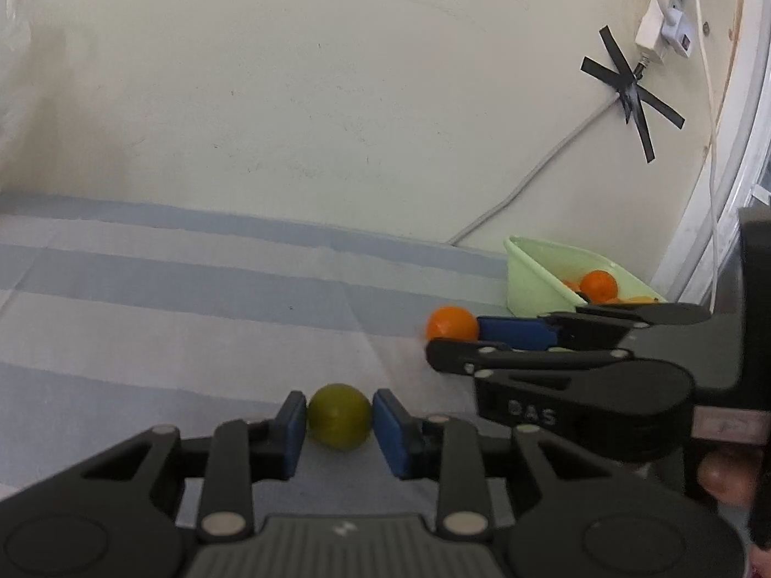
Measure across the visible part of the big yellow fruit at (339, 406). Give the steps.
Actual span ≈ 2.5 cm
Edges: (339, 383), (339, 449)
Span in the image = 449 - 383 = 66 px
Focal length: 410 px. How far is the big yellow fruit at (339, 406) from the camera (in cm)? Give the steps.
Depth = focal length × actual span / span in the image = 410 × 2.5 / 66 = 15.5 cm
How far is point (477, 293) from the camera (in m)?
0.33
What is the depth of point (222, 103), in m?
0.32
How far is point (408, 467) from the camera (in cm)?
10.1
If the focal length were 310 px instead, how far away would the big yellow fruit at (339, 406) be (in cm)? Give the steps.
Depth = focal length × actual span / span in the image = 310 × 2.5 / 66 = 11.7 cm
